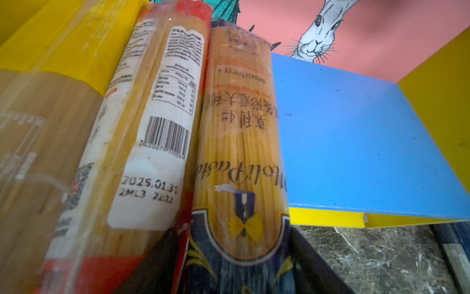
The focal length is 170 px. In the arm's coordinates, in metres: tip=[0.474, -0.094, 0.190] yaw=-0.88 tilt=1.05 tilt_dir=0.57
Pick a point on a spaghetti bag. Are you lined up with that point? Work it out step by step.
Spaghetti bag: pixel (239, 255)
Where the gripper would land if lowered straight down: (229, 237)
Gap right in the picture ≈ 0.001 m
Gap up in the picture ≈ -0.008 m
Picture right, in the arm's axes = (cos(yaw), sin(yaw)) = (cos(-0.88), sin(-0.88)) = (0.637, -0.771)
Picture up, in the arm's axes = (-sin(yaw), cos(yaw)) = (0.771, 0.637)
Move = gap right * picture right + gap up * picture up = 0.001 * (0.637, -0.771) + (-0.008) * (0.771, 0.637) = (-0.006, -0.006) m
Target = tip + move = (0.474, -0.094) + (-0.006, -0.006) = (0.468, -0.100) m
Length of the move = sqrt((-0.006)^2 + (-0.006)^2) = 0.008 m
Lined up (within 0.02 m)? 0.008 < 0.02, so yes
